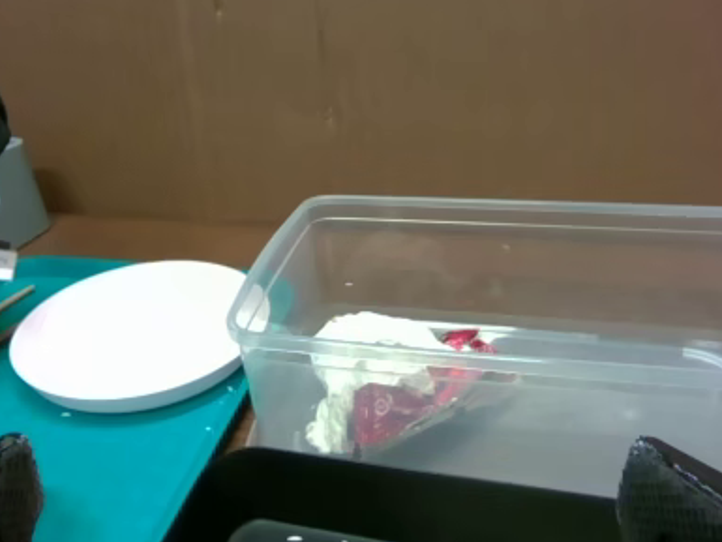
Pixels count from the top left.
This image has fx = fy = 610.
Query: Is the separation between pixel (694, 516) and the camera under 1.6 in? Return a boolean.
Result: False
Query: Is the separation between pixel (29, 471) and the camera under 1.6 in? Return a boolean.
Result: False
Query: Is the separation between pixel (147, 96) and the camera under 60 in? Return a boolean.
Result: True
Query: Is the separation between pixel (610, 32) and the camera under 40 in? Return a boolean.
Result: True
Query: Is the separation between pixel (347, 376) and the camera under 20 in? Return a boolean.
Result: True
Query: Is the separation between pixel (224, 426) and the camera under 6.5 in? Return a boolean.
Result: False
